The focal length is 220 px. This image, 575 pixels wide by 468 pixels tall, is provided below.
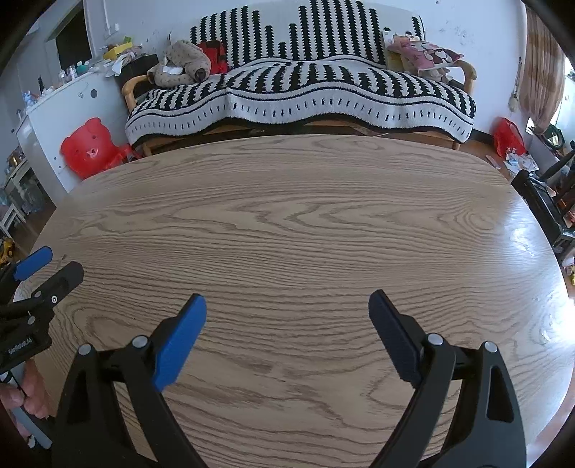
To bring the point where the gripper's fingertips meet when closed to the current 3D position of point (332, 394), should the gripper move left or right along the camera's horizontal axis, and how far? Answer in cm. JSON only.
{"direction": "right", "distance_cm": 3.2}

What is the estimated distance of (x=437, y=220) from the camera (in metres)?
0.227

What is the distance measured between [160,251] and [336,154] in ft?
0.942

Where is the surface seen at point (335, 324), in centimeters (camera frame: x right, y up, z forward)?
(3.8, -7.3, 17.0)

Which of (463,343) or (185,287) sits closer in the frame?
(463,343)

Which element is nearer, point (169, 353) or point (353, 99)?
point (169, 353)

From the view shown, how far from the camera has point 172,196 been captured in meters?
0.300

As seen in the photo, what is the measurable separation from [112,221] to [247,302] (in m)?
0.290

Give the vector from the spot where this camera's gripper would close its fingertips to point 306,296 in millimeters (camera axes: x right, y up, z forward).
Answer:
(15, -16, 59)

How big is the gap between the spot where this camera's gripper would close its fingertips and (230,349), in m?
0.083

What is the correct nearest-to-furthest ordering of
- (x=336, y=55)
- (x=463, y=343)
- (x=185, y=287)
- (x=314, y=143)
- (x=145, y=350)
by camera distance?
(x=145, y=350)
(x=463, y=343)
(x=185, y=287)
(x=314, y=143)
(x=336, y=55)

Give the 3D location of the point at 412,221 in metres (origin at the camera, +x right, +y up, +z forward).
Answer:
(0.145, 0.018, 0.231)

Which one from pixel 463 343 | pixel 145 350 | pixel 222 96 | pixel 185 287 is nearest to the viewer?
pixel 145 350

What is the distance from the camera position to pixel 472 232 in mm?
210

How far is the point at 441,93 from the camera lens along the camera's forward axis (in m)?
0.584

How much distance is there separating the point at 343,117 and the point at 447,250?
70.3 cm

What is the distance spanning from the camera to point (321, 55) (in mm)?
897

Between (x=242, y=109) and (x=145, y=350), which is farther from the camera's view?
(x=242, y=109)

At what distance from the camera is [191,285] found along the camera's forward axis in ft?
0.667

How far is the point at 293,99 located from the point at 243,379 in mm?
831

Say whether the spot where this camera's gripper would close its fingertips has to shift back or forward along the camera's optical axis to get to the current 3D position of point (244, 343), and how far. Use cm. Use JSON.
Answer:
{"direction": "forward", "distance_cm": 3.6}

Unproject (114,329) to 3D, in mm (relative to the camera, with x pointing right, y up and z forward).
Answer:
(-194, -103, 172)

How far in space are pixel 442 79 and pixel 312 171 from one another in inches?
40.21

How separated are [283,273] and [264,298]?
31 millimetres

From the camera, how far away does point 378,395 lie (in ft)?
0.416

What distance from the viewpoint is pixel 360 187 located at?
27.2 centimetres

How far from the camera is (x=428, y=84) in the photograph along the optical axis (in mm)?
605
